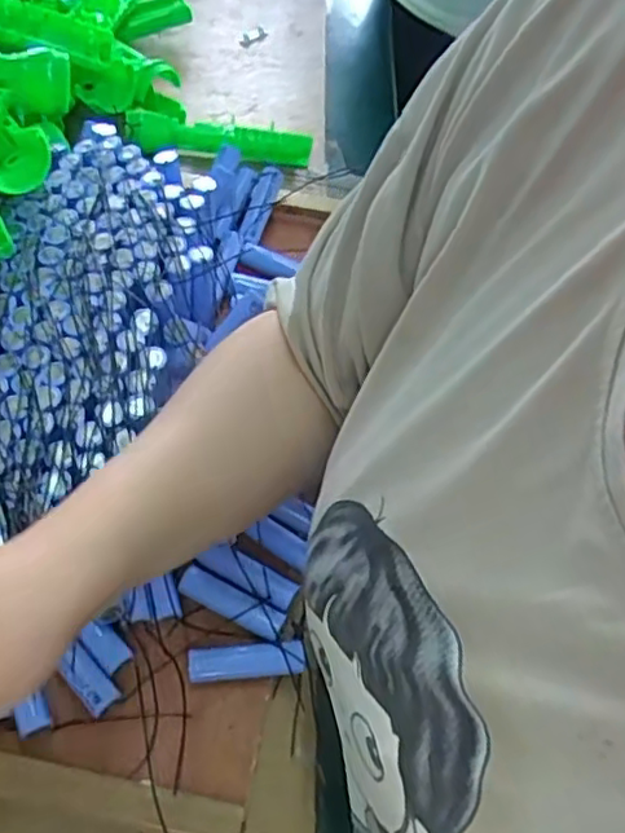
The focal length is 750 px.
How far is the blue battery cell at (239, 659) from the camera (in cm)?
43.3
